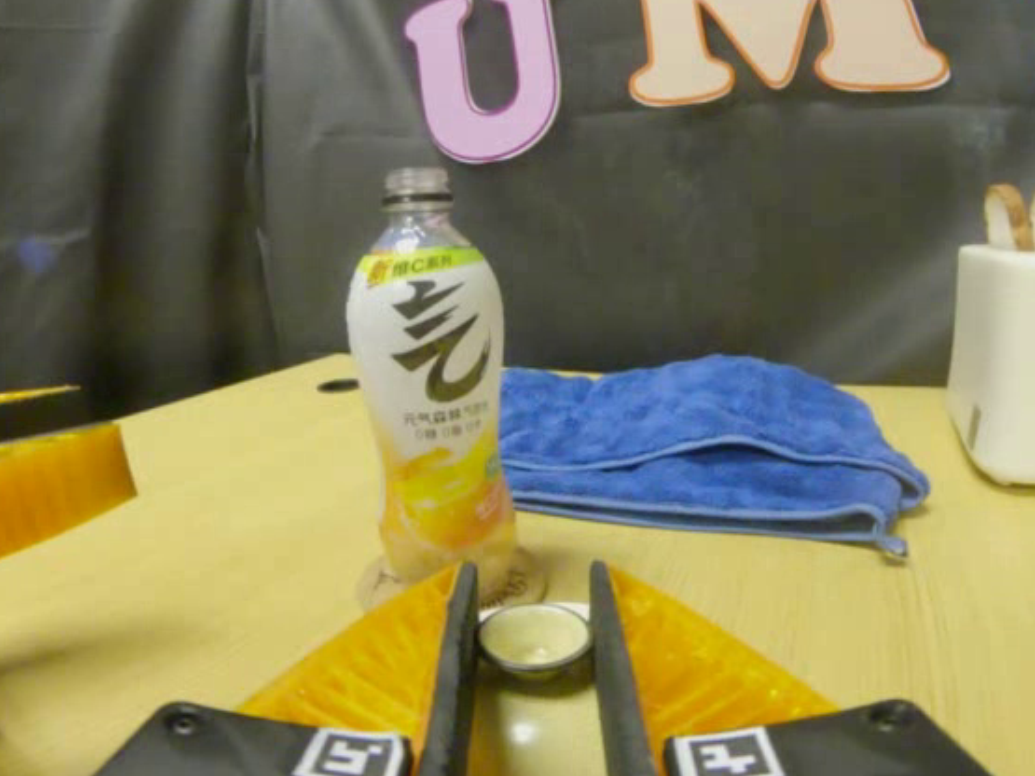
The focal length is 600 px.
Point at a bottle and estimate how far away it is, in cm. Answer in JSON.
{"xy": [422, 304], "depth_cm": 20.8}
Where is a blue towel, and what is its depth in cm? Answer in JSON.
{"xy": [703, 444], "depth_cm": 35.1}
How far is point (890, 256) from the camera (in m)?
0.56
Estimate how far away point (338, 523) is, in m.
0.35
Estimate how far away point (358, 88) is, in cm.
88.4
